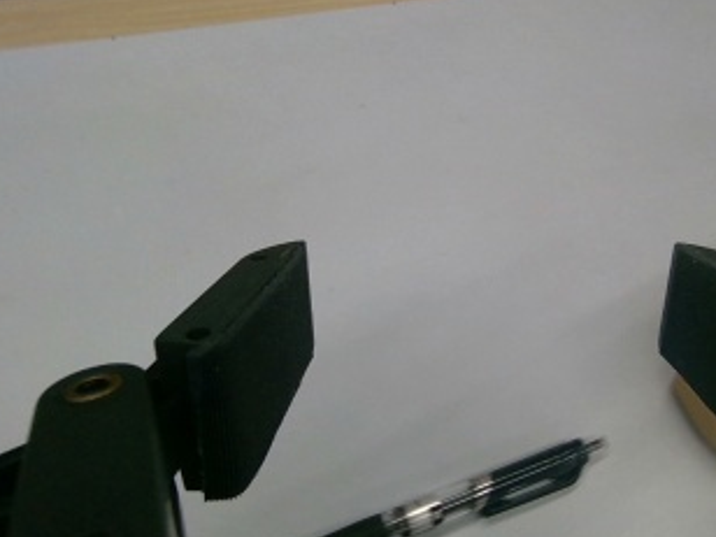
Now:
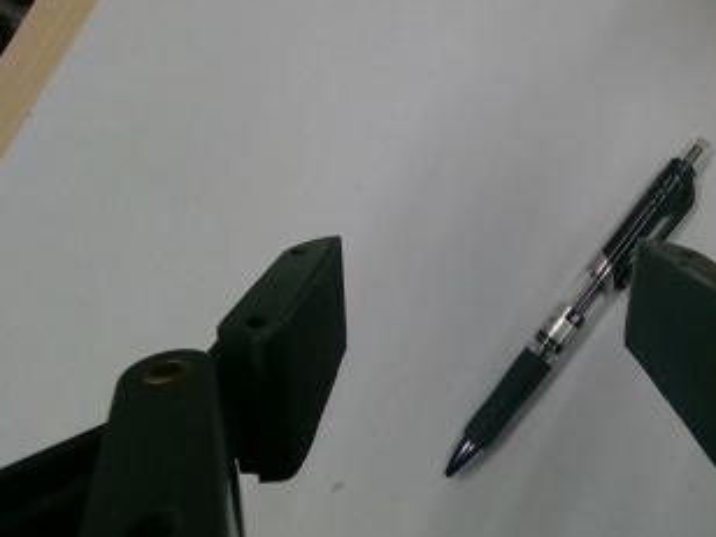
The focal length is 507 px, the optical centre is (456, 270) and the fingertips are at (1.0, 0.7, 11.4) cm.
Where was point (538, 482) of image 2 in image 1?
out of view
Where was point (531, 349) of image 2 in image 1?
[382, 518]
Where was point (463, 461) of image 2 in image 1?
out of view
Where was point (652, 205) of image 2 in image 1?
[544, 463]
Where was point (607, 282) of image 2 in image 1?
[479, 502]
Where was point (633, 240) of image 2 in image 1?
[518, 481]
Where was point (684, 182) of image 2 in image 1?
[576, 462]
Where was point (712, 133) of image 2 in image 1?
[612, 440]
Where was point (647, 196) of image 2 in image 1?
[545, 454]
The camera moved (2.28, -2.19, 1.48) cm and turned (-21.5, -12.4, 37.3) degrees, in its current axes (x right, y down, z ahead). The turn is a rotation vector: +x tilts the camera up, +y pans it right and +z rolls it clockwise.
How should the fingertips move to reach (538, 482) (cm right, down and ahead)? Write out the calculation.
In image 1: out of view, so can't triangulate
Depth: about 17.8 cm
Right of the camera = (x - centre x) * depth / focal length = (538 - 456) * 17.8 / 507 = 2.9 cm
Down from the camera = (y - centre y) * depth / focal length = (482 - 270) * 17.8 / 507 = 7.4 cm
From the fingertips = (right, down, depth) - fingertips = (2.9, 7.4, 17.8) - (1.0, 0.7, 11.4) = (1.9, 6.7, 6.4) cm
Would closing now pinch that exact spot? no
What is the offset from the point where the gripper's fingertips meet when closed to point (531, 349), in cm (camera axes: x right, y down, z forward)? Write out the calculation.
In image 1: (382, 518)
Lens distortion: small
Without the rotation = (382, 518) rotated by (21.5, 12.4, -37.3) degrees = (582, 285)
Parallax in y = 285 - 349 = -64 px
Pixels from centre = 285 - 270 = 15 px
Depth = (focal length * move down - pixels from centre * move ahead) / parallax = (507 * (-2.19) - 15 * 1.48) / (-64) = (-1110.33 - 22.2) / (-64) = -1132.53 / (-64) = 17.7 cm
Right of the camera = (x - centre x) * depth / focal length = (531 - 456) * 17.7 / 507 = 2.6 cm
Down from the camera = (y - centre y) * depth / focal length = (349 - 270) * 17.7 / 507 = 2.8 cm
From the fingertips = (right, down, depth) - fingertips = (2.6, 2.8, 17.7) - (1.0, 0.7, 11.4) = (1.6, 2.1, 6.3) cm
Would closing now pinch that exact spot? no
